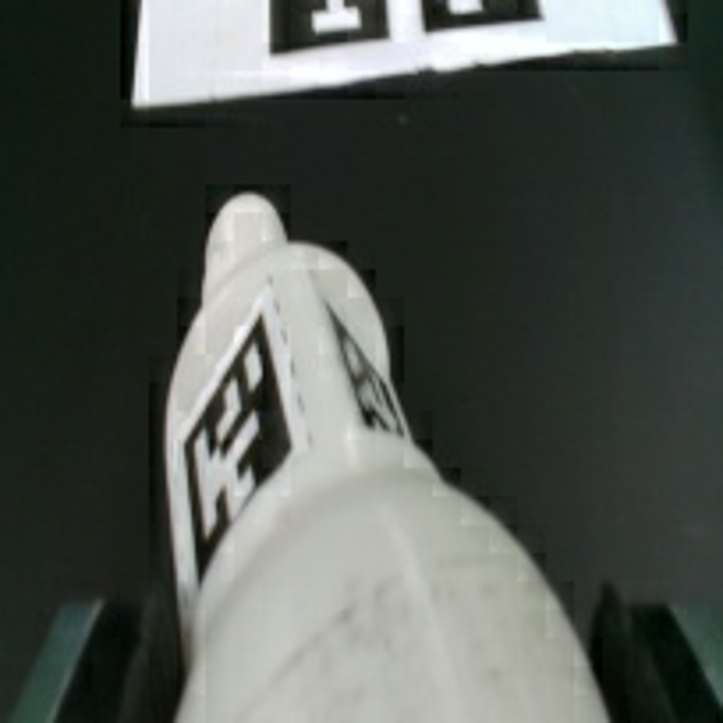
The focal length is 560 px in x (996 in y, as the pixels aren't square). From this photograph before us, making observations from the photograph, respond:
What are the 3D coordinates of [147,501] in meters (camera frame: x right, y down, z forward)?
(-0.069, 0.025, 0.179)

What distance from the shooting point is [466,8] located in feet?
0.774

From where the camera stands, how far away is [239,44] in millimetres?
229

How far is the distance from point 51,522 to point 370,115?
139 mm

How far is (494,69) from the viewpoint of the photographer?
0.228 metres

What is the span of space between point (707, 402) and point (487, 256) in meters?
0.077

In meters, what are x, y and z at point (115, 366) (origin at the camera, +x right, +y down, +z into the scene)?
(-0.085, 0.001, 0.191)

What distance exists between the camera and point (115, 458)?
7.20 inches

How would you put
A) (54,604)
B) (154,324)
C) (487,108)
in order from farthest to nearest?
(487,108) → (154,324) → (54,604)

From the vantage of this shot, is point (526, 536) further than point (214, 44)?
No

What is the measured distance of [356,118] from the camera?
8.67 inches

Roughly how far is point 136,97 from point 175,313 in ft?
0.199

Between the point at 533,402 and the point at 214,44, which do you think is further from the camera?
the point at 214,44

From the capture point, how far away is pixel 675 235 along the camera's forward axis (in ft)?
0.682

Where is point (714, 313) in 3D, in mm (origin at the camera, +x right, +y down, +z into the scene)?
(124, -10, 200)

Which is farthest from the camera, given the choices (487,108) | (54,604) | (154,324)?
(487,108)

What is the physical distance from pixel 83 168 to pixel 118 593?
9.7 cm

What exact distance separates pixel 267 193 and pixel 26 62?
10.8cm

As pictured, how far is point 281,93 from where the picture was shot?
22.3 cm

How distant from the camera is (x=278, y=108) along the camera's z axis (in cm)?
22.1

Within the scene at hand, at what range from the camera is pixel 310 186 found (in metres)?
0.211

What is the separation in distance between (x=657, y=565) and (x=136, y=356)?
174mm

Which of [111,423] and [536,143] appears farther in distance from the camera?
[536,143]
